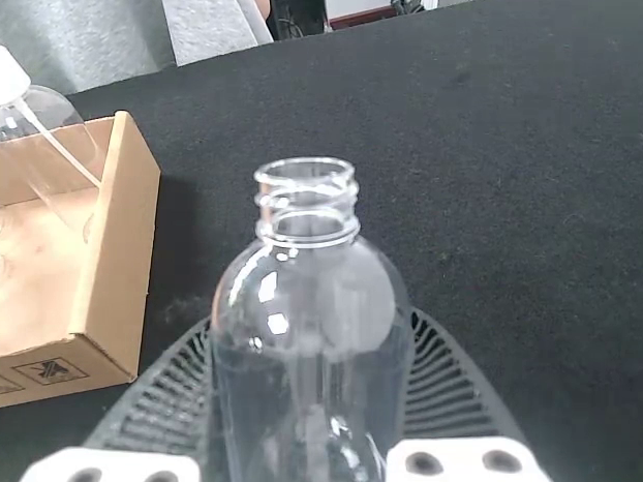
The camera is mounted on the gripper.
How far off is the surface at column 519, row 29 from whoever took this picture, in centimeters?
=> 31.8 centimeters.
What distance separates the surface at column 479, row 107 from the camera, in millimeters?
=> 286 millimeters.
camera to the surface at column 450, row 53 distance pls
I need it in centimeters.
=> 31.8 centimeters.
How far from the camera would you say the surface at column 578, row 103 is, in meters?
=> 0.273 meters.
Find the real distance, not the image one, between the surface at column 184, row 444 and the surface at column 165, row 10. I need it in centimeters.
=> 41.7 centimeters.
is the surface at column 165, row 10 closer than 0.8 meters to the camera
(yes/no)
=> Yes.
